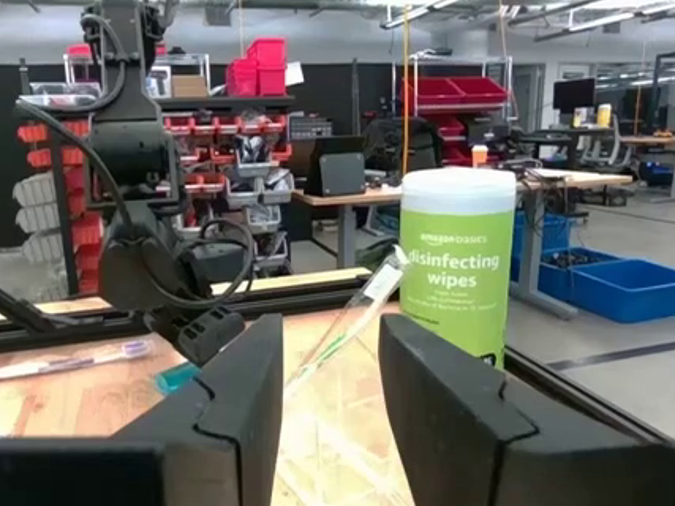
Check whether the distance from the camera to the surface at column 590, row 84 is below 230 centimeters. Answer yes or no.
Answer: No.
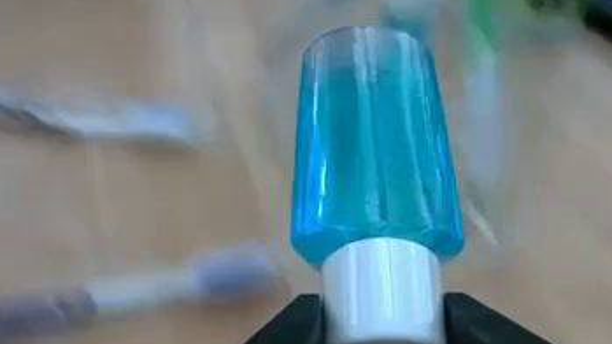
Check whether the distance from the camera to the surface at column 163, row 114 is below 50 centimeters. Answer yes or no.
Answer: Yes.
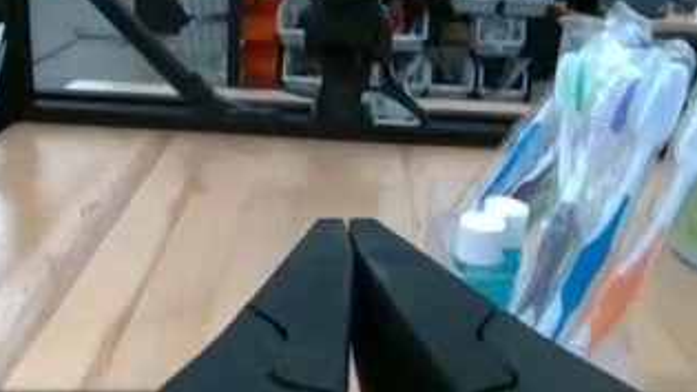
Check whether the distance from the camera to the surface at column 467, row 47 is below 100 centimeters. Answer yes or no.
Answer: No.
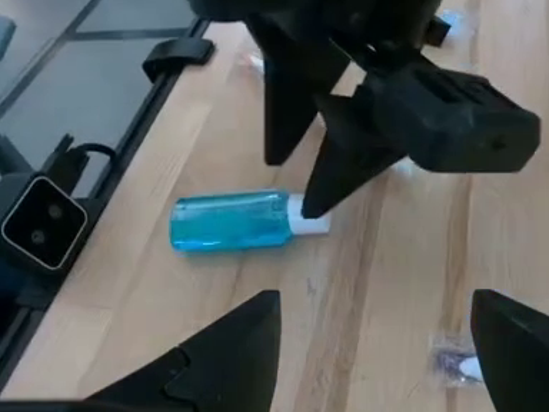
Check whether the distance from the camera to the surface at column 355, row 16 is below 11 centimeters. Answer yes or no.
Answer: No.
